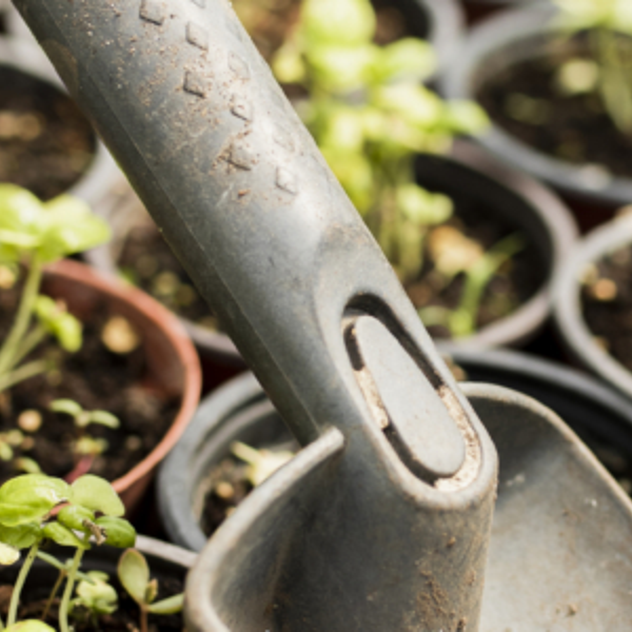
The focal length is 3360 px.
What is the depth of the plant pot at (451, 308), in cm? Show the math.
Endpoints: (84, 258), (570, 215)
Actual span ≈ 8.8 cm
Span in pixels = √((570 - 84)² + (258 - 215)²) = 488 px
Depth = focal length × actual span / span in pixels = 3360 × 8.8 / 488 = 60.6 cm
